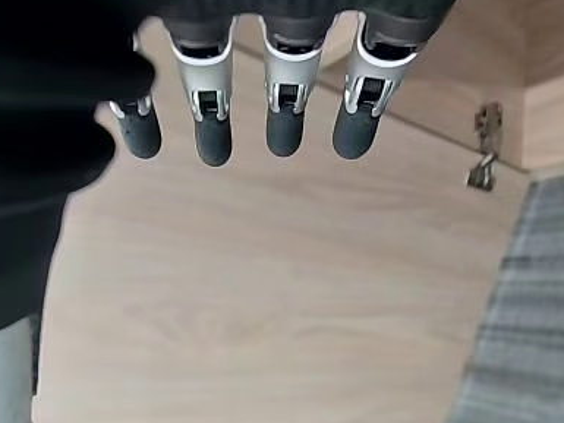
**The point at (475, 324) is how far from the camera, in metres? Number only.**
0.703

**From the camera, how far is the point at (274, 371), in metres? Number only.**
0.471

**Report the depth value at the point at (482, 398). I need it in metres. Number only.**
0.716

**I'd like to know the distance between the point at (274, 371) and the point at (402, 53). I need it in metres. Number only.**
0.405

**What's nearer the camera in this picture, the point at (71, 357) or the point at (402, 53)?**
point at (402, 53)

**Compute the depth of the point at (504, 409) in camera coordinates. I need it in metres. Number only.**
0.695

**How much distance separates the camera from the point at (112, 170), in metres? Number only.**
0.323

